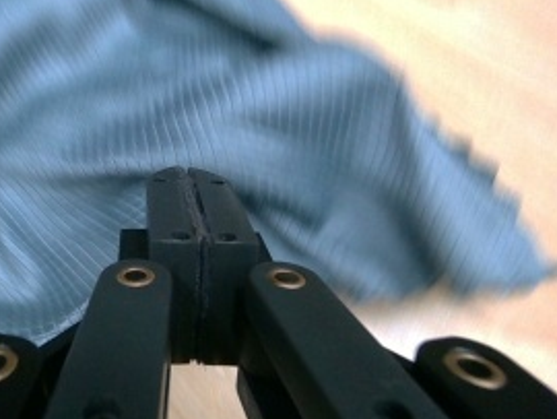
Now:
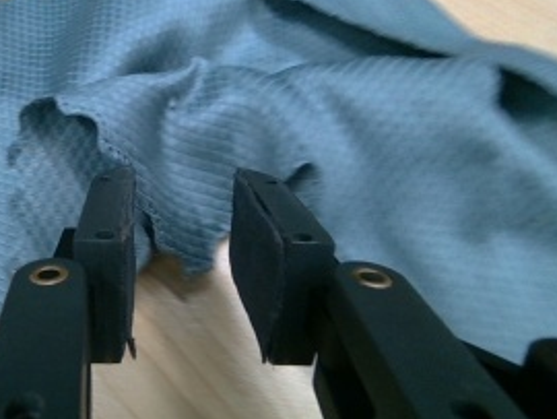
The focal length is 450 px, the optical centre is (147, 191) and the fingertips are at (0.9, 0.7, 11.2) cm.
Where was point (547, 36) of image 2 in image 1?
[375, 35]
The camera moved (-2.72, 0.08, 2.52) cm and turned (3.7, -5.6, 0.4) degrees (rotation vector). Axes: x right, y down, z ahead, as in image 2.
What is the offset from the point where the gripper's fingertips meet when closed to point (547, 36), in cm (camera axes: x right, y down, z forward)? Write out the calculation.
Match in image 1: (375, 35)
Lens distortion: small
Corrected for the turn = (375, 35) rotated by (-3.7, 5.6, -0.4) degrees = (427, 57)
Parallax in x = 427 - 547 = -120 px
Pixels from centre = 427 - 147 = 280 px
Depth = (focal length * move right - pixels from centre * move ahead) / parallax = (450 * (-2.72) - 280 * 2.52) / (-120) = (-1224 - 705.6) / (-120) = -1929.6 / (-120) = 16.1 cm
Right of the camera = (x - centre x) * depth / focal length = (547 - 147) * 16.1 / 450 = 14.3 cm
Down from the camera = (y - centre y) * depth / focal length = (36 - 191) * 16.1 / 450 = -5.5 cm
From the fingertips = (right, down, depth) - fingertips = (14.3, -5.5, 16.1) - (0.9, 0.7, 11.2) = (13.4, -6.2, 4.9) cm
Is that point where the fingertips would close? no
